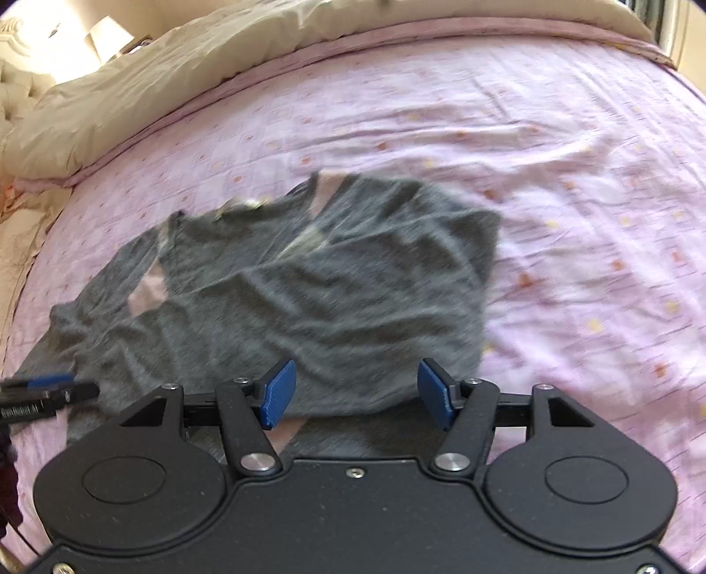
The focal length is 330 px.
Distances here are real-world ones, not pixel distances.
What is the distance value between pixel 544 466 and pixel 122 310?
0.38 metres

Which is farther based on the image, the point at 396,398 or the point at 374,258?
the point at 374,258

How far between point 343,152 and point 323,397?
245 mm

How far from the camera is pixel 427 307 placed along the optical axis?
8.02 inches

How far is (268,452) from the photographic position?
60 millimetres

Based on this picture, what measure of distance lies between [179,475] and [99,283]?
0.40m

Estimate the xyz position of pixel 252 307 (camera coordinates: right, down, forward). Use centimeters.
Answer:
(-7.9, 1.4, 24.0)

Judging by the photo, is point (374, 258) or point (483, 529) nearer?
point (483, 529)

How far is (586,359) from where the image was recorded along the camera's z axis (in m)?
0.17

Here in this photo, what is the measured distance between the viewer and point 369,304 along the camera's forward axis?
8.69 inches

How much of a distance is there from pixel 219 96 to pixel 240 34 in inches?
5.08

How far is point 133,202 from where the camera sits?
407 millimetres

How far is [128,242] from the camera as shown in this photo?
33.8 centimetres

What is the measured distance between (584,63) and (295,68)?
0.50 m

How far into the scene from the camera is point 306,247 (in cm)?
26.0

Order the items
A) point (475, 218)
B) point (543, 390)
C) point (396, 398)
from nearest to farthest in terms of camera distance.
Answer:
point (543, 390), point (396, 398), point (475, 218)

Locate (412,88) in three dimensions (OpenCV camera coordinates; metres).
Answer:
(0.071, -0.258, 0.366)

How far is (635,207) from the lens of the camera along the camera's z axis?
0.21 m

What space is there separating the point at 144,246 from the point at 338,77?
36.5 cm

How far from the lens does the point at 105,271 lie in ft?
1.09

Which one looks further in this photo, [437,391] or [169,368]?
[169,368]

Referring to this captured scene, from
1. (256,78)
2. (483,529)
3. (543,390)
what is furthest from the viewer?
(256,78)

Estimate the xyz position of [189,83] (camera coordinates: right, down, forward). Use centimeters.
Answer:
(-31.9, -38.8, 47.4)
